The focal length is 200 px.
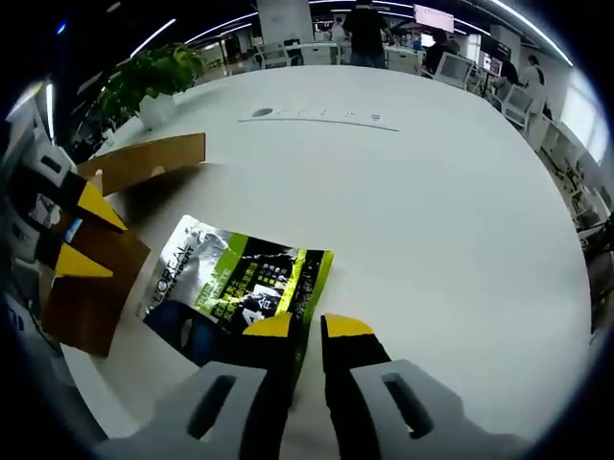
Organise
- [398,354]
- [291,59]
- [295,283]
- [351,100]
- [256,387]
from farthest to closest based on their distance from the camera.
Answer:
[291,59], [351,100], [295,283], [398,354], [256,387]

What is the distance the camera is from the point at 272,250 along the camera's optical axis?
0.16m

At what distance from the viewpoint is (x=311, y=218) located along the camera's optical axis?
17.8cm

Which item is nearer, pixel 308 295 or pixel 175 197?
pixel 308 295

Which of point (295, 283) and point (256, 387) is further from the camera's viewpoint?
point (295, 283)

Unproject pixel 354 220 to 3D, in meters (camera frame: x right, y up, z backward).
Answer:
(0.040, 0.005, -0.171)

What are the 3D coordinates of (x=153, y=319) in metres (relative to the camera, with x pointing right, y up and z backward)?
(-0.139, -0.084, -0.128)

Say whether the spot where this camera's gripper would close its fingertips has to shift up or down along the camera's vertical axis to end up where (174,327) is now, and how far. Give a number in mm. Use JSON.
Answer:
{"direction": "down", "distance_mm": 28}

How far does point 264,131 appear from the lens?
0.947 feet

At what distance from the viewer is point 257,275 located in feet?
0.49

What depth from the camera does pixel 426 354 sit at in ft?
0.33

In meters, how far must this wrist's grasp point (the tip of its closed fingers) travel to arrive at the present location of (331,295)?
0.01

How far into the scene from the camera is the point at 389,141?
0.24 metres

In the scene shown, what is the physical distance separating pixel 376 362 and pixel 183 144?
26.3cm

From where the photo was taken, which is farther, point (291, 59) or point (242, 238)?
point (291, 59)

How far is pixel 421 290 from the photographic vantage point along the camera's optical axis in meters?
0.13

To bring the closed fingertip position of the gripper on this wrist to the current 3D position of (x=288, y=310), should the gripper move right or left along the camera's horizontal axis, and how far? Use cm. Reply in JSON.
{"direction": "left", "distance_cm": 2.4}

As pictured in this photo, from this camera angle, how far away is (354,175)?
8.05 inches

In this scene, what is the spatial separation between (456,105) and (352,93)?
291 mm

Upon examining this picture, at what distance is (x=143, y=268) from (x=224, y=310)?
0.12 m

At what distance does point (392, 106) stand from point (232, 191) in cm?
33.4

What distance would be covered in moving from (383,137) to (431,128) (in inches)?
4.36

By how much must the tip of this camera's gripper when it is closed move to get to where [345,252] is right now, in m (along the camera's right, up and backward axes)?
(0.018, 0.035, -0.026)

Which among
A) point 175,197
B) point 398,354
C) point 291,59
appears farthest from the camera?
point 291,59

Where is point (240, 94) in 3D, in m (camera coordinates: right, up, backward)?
(-0.197, 0.389, -0.477)

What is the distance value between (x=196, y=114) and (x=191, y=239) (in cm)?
46.2

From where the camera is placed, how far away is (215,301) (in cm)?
13.8
